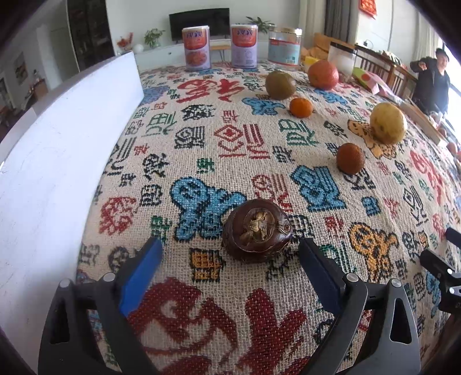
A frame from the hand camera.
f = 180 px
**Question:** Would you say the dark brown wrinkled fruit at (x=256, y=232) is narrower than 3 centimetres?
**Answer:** no

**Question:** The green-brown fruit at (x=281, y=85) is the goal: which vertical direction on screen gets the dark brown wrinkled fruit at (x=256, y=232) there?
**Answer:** up

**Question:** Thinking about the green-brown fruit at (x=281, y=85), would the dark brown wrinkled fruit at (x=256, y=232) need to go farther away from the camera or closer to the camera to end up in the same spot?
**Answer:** farther

